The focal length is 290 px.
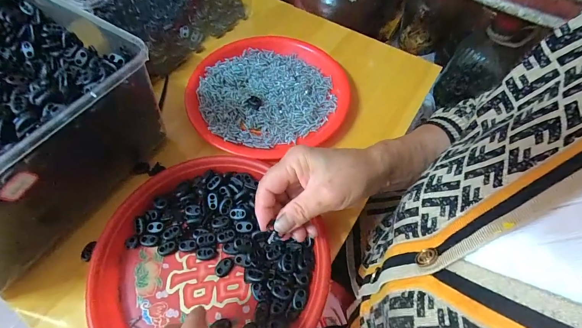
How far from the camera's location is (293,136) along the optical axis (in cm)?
40.5

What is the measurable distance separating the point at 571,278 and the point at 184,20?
561 mm

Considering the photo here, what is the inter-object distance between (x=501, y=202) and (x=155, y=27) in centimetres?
53.4

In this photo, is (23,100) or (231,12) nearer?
(23,100)

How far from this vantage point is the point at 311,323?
0.278 meters

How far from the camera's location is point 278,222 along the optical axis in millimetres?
257

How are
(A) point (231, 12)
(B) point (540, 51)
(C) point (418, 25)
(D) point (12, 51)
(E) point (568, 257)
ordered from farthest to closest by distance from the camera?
(C) point (418, 25) > (A) point (231, 12) > (D) point (12, 51) > (B) point (540, 51) > (E) point (568, 257)

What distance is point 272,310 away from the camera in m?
0.292

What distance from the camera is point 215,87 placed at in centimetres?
42.9

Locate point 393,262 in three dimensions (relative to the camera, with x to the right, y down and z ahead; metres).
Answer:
(0.083, 0.079, 0.236)

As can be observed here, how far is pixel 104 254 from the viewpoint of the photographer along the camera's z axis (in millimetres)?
311

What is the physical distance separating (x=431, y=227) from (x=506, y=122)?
0.095m

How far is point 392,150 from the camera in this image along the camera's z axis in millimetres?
289

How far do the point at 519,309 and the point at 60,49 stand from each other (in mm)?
480

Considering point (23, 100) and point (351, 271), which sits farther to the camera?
point (351, 271)

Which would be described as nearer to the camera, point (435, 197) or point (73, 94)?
point (435, 197)

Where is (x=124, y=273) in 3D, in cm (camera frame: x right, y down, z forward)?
(-18.1, 11.9, 31.9)

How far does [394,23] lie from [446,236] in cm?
122.4

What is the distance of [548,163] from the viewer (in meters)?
0.169

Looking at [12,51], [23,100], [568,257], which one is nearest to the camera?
[568,257]

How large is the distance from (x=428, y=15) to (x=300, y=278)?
105.3 centimetres

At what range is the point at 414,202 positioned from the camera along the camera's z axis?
0.241 m

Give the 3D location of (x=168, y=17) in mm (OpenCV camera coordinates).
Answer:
(-205, -246, 494)
